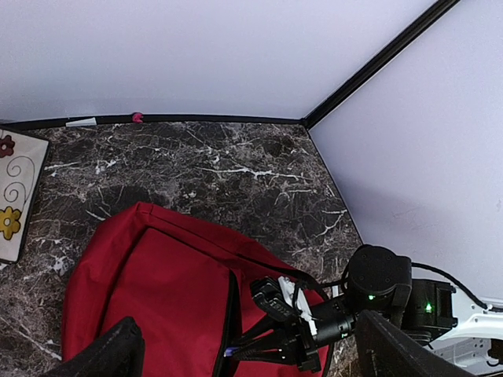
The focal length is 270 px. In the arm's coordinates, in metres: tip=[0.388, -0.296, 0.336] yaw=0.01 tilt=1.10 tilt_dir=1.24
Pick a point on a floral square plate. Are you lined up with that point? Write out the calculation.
Floral square plate: at (23, 152)
Going straight down, the gripper lands at: (127, 334)
Error right in the image ≈ -0.230 m
Error up in the image ≈ 0.227 m
Image right, in the arm's axes = (cos(yaw), sin(yaw)) = (cos(0.01), sin(0.01)) = (1.000, 0.010)
Image up, in the arm's axes = (-sin(yaw), cos(yaw)) = (-0.010, 1.000)
Move = error right · image right + error up · image up = -0.230 · (1.000, 0.010) + 0.227 · (-0.010, 1.000) = (-0.232, 0.225) m
Target = tip + move = (0.388, -0.296) + (-0.232, 0.225) = (0.156, -0.071) m
Length of the move = √((-0.232)² + 0.225²) = 0.323 m
Lined up (within 0.02 m)? 0.323 ≥ 0.02, so no
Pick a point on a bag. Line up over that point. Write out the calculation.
Bag: at (163, 267)
Going straight down, the gripper lands at: (127, 334)
Error right in the image ≈ 0.032 m
Error up in the image ≈ 0.099 m
Image right, in the arm's axes = (cos(yaw), sin(yaw)) = (cos(0.01), sin(0.01)) = (1.000, 0.010)
Image up, in the arm's axes = (-sin(yaw), cos(yaw)) = (-0.010, 1.000)
Move = error right · image right + error up · image up = 0.032 · (1.000, 0.010) + 0.099 · (-0.010, 1.000) = (0.031, 0.099) m
Target = tip + move = (0.388, -0.296) + (0.031, 0.099) = (0.419, -0.197) m
Length of the move = √(0.031² + 0.099²) = 0.104 m
Lined up already (within 0.02 m)? 0.104 ≥ 0.02, so no
